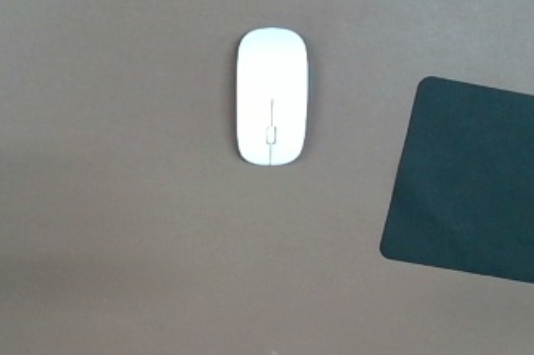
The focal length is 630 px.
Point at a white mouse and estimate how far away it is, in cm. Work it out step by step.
Position in the image: (271, 52)
Endpoints: (272, 28), (272, 164)
Apparent span = 164 - 28 = 136 px
Actual span ≈ 11.2 cm
Distance from the camera = focal length · actual span / apparent span = 630 · 11.2 / 136 = 51.9 cm
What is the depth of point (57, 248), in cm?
56.0
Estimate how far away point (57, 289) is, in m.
0.569
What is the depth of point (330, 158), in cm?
54.4
